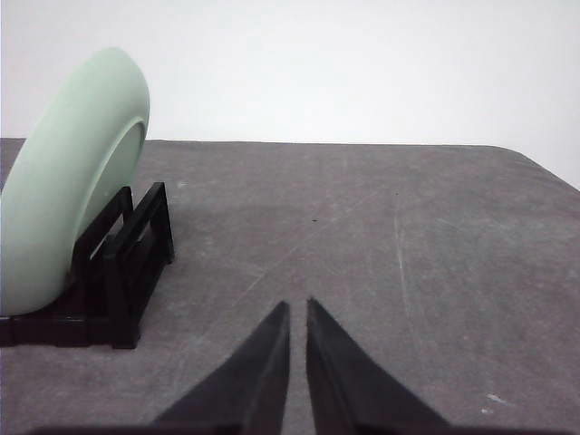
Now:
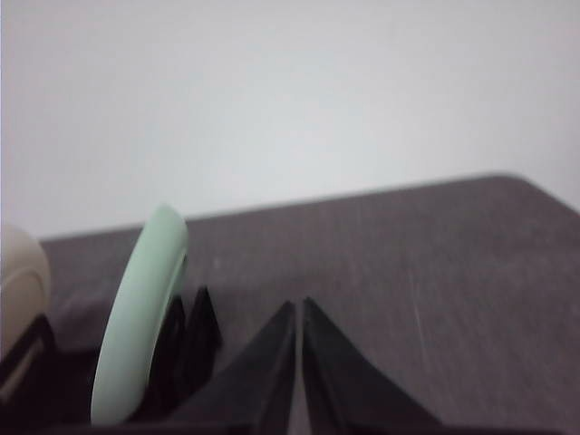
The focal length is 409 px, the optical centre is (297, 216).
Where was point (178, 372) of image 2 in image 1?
[111, 259]
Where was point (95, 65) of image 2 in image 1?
out of view
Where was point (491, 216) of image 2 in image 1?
[485, 180]
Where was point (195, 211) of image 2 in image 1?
[163, 133]
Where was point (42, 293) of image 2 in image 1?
out of view
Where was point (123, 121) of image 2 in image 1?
[95, 11]
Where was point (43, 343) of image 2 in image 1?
out of view
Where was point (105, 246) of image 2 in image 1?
hidden
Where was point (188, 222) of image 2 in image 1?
[153, 143]
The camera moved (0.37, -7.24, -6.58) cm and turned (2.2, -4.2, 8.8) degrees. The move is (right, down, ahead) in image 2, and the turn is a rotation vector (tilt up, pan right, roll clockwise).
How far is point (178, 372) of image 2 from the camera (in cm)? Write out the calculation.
Match in image 1: (111, 259)
Lens distortion: small
Without the rotation = (111, 259) rotated by (-2.2, 4.2, -8.8) degrees = (155, 299)
Parallax in y = 299 - 372 = -73 px
Pixels from centre = 299 - 216 = 83 px
Depth = (focal length * move down - pixels from centre * move ahead) / parallax = (409 * (-7.24) - 83 * (-6.58)) / (-73) = (-2961.16 - (-546.14)) / (-73) = -2415.02 / (-73) = 33.1 cm
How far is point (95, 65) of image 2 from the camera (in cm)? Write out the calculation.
Match in image 1: out of view, so can't triangulate
Depth ≈ 67.4 cm
